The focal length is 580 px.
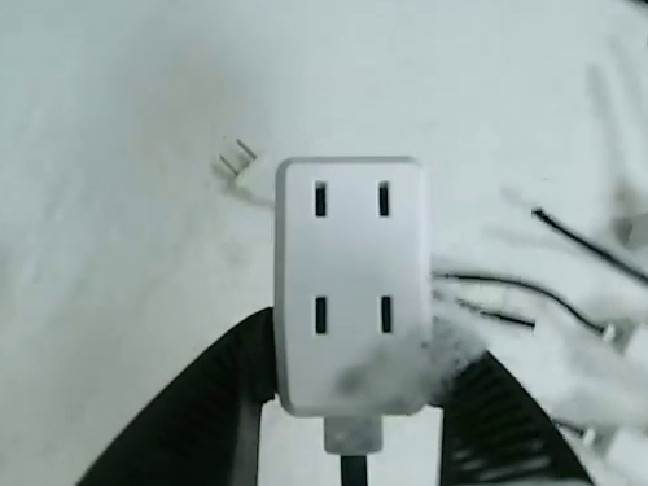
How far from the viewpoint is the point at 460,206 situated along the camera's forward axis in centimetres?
29.4

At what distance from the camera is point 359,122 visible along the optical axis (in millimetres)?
303

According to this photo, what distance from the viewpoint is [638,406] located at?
27.5cm

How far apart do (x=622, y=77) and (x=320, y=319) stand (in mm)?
260

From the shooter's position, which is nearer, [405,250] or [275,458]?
[405,250]

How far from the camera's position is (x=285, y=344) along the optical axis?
0.113 m

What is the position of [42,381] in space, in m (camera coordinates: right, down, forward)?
(-0.138, 0.068, 0.300)

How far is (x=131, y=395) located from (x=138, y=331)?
0.104 ft

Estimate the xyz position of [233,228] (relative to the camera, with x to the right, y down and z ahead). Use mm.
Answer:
(-46, -7, 301)

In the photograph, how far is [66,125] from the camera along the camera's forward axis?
313 millimetres

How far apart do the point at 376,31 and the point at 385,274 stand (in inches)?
8.98

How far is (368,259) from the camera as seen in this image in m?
0.113

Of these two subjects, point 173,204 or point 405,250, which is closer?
point 405,250

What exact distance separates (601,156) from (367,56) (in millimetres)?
132

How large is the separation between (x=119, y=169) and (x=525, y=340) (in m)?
0.223

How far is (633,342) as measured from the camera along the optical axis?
0.844 feet

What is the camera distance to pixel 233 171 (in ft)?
0.998

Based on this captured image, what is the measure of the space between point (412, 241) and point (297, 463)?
0.676ft

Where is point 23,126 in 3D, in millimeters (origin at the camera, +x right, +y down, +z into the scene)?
(-154, -60, 315)

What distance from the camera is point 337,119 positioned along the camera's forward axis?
0.996 ft
